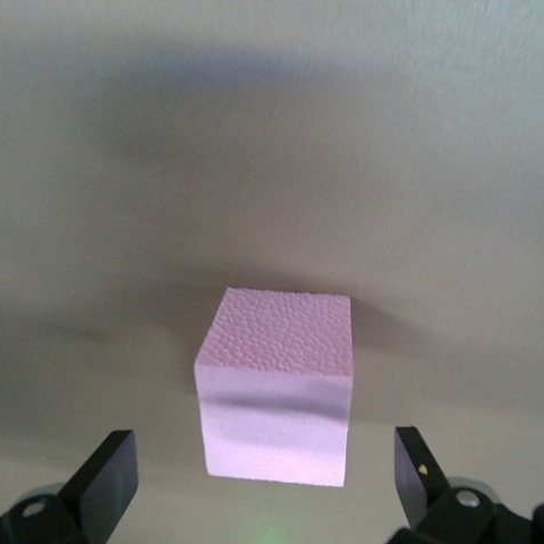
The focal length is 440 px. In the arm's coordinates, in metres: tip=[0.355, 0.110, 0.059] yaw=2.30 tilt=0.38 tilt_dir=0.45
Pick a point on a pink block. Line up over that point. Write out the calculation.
Pink block: at (273, 365)
Where the gripper would land: (266, 430)
Gap right in the image ~ 0.003 m
Gap up in the image ~ 0.027 m
Image right, in the arm's axes = (cos(yaw), sin(yaw)) = (cos(2.30), sin(2.30)) = (-0.666, 0.746)
Image up, in the arm's axes = (-sin(yaw), cos(yaw)) = (-0.746, -0.666)
Move = gap right * image right + gap up * image up = 0.003 * (-0.666, 0.746) + 0.027 * (-0.746, -0.666) = (-0.022, -0.016) m
Target = tip + move = (0.355, 0.110) + (-0.022, -0.016) = (0.333, 0.094) m
Distance to move = sqrt((-0.022)**2 + (-0.016)**2) = 0.027 m
Already lined up (within 0.02 m)? 0.027 >= 0.02, so no
